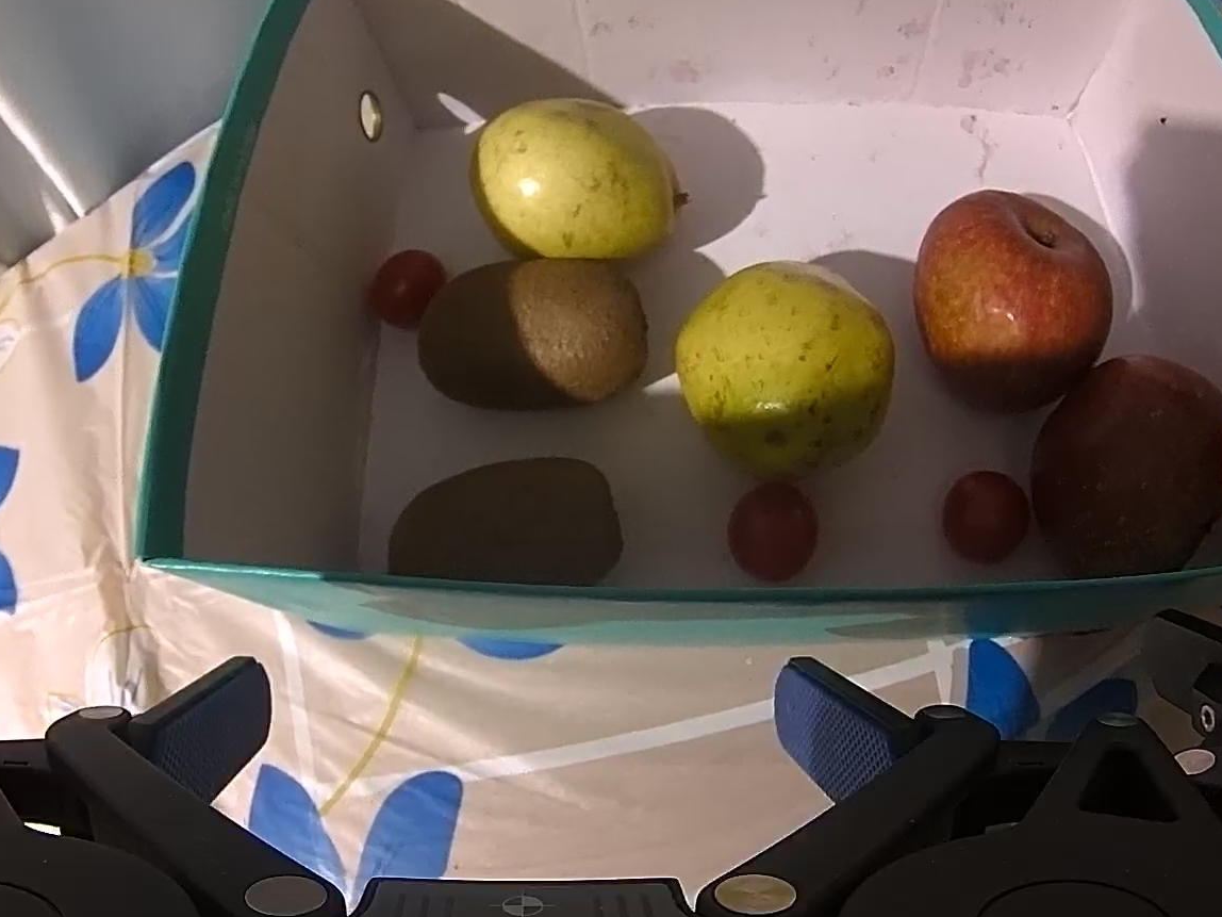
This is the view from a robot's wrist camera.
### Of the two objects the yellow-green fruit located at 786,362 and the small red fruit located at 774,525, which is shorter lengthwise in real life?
small red fruit

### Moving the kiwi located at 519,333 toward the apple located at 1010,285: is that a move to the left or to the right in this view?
right

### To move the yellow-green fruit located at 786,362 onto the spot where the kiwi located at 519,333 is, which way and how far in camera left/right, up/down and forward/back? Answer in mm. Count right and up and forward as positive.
(-65, 13, 41)

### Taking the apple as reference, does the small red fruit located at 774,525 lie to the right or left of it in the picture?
left

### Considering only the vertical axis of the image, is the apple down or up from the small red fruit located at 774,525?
up

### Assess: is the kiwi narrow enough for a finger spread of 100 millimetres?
Yes

